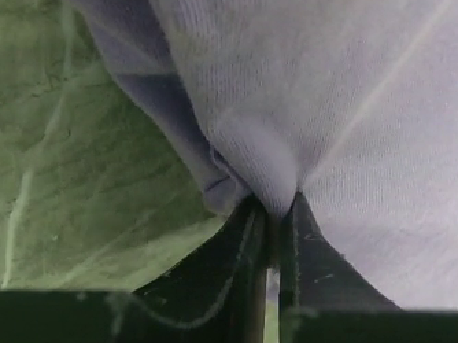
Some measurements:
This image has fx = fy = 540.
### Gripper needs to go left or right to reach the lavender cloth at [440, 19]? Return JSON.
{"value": "right"}

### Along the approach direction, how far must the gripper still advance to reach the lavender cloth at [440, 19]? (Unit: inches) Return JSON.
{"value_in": 1.3}

